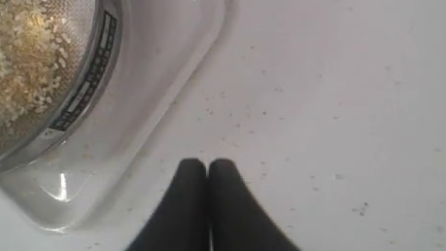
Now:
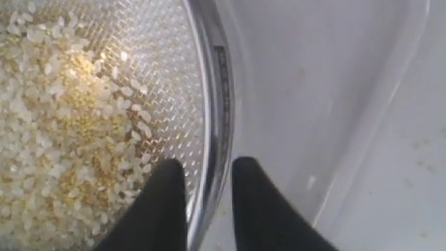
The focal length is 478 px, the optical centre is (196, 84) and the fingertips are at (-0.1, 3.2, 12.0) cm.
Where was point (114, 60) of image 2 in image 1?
[56, 22]
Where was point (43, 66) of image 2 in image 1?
[14, 16]
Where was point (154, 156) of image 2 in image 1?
[63, 78]
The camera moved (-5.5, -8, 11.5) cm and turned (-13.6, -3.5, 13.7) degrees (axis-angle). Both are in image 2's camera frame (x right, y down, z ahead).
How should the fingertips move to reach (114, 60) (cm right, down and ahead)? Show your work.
Match in image 1: (56, 22)
Lens distortion: small
Corrected for the turn = (56, 22) rotated by (13.6, 3.5, -13.7) degrees = (56, -62)
Parallax in y = -62 − 60 = -122 px
Pixels from centre = -62 − 84 = -146 px
Depth = (focal length × move down − pixels from centre × move ahead) ÷ parallax = (478 × (-8) − (-146) × 11.5) ÷ (-122) = (-3824 − (-1679)) ÷ (-122) = -2145 ÷ (-122) = 17.6 cm
Right of the camera = (x − centre x) × depth ÷ focal length = (114 − 196) × 17.6 ÷ 478 = -3.0 cm
Down from the camera = (y − centre y) × depth ÷ focal length = (60 − 84) × 17.6 ÷ 478 = -0.9 cm
Offset = (right, down, depth) − fingertips = (-3.0, -0.9, 17.6) − (-0.1, 3.2, 12.0) = (-2.9, -4.1, 5.6) cm
Would the fingertips close on that exact spot? no
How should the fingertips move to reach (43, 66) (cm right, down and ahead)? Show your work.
Match in image 1: (14, 16)
Lens distortion: small
Corrected for the turn = (14, 16) rotated by (13.6, 3.5, -13.7) degrees = (13, -58)
Parallax in y = -58 − 66 = -124 px
Pixels from centre = -58 − 84 = -142 px
Depth = (focal length × move down − pixels from centre × move ahead) ÷ parallax = (478 × (-8) − (-142) × 11.5) ÷ (-124) = (-3824 − (-1633)) ÷ (-124) = -2191 ÷ (-124) = 17.7 cm
Right of the camera = (x − centre x) × depth ÷ focal length = (43 − 196) × 17.7 ÷ 478 = -5.7 cm
Down from the camera = (y − centre y) × depth ÷ focal length = (66 − 84) × 17.7 ÷ 478 = -0.7 cm
Offset = (right, down, depth) − fingertips = (-5.7, -0.7, 17.7) − (-0.1, 3.2, 12.0) = (-5.6, -3.9, 5.7) cm
Would the fingertips close on that exact spot? no
